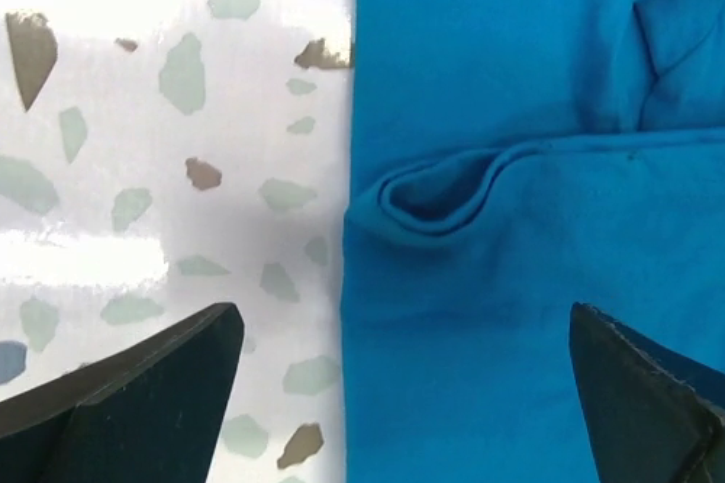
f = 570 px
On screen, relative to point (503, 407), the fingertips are higher.
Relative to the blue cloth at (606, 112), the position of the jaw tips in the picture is lower.
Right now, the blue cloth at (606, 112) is 10 centimeters from the gripper tips.
